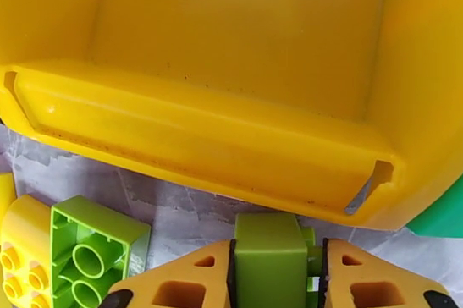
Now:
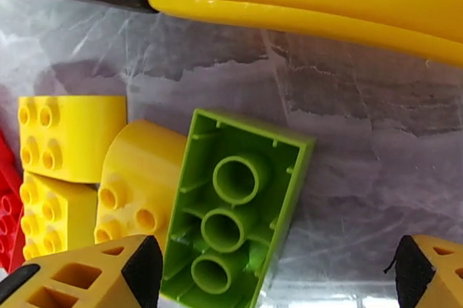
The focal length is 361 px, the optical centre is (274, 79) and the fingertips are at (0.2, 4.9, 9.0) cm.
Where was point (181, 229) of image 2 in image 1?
[60, 290]
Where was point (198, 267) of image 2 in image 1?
out of view
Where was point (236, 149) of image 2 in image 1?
[85, 238]
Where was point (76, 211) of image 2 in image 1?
out of view
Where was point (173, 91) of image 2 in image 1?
[44, 174]
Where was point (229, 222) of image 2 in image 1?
[90, 290]
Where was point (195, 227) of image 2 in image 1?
[69, 290]
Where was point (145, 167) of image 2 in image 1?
[30, 238]
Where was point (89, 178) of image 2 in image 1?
out of view
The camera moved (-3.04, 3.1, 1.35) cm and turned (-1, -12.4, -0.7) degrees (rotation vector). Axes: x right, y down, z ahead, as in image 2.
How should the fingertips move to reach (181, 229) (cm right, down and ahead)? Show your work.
Match in image 1: (60, 290)
Lens distortion: too large to triangulate
Depth ≈ 9.8 cm
Right of the camera ≈ -2.8 cm
Down from the camera ≈ 4.5 cm
From the fingertips = (right, down, depth) - fingertips = (-2.8, 4.5, 9.8) - (0.2, 4.9, 9.0) = (-3.0, -0.4, 0.8) cm
Between the fingers? maybe
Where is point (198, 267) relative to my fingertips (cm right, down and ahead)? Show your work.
Match in image 1: out of view, so can't triangulate
Depth ≈ 9.4 cm
Right of the camera ≈ -2.3 cm
Down from the camera ≈ 5.6 cm
From the fingertips = (right, down, depth) - fingertips = (-2.3, 5.6, 9.4) - (0.2, 4.9, 9.0) = (-2.5, 0.7, 0.4) cm
Between the fingers? maybe
